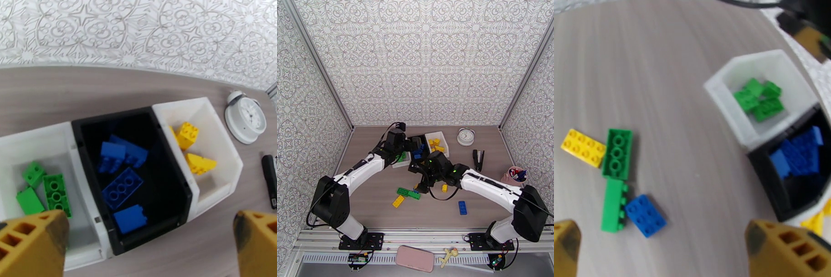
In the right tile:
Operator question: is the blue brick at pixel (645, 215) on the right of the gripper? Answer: no
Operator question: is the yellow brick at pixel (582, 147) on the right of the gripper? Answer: no
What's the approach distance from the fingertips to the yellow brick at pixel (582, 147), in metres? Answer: 0.154 metres
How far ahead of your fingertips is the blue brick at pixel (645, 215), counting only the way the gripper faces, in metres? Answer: 0.092 metres
